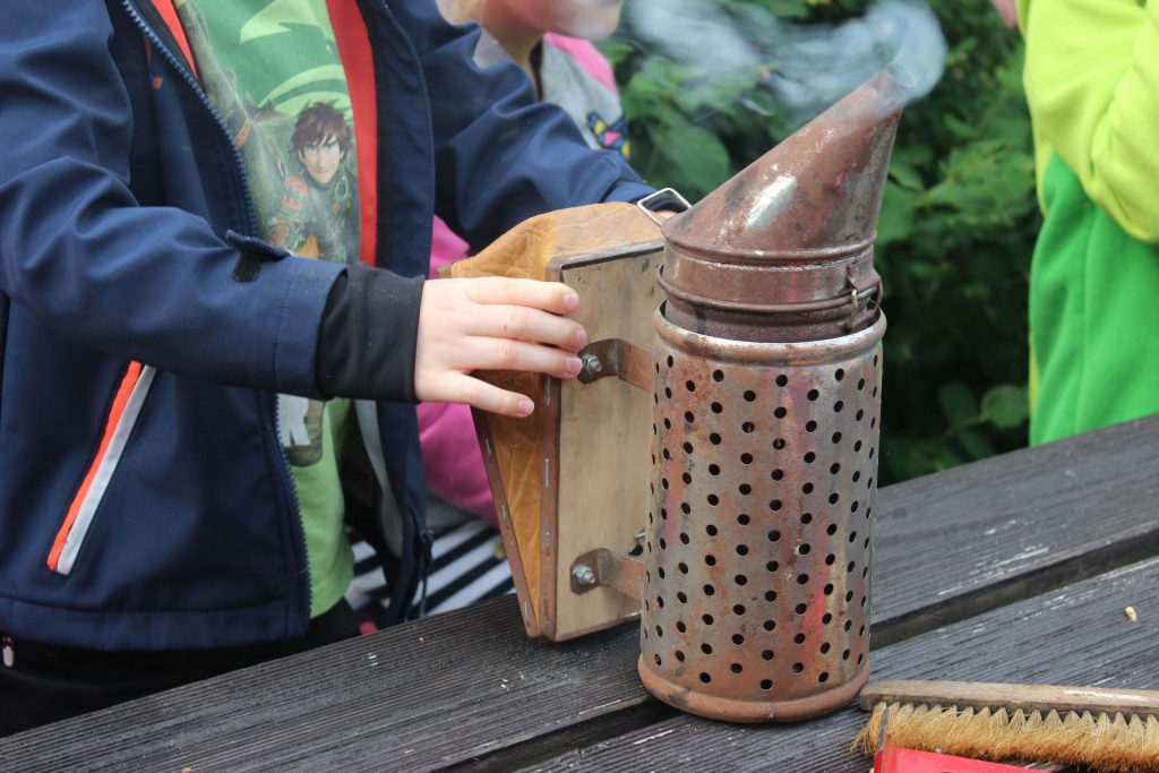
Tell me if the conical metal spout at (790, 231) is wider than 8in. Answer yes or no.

no

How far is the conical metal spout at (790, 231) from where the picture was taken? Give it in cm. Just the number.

89.4

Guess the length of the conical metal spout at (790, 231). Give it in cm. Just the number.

14.7

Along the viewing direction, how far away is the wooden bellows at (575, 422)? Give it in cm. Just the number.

100.7

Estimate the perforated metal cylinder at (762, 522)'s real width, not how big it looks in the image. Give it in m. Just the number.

0.102

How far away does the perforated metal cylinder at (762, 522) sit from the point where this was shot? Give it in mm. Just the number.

926

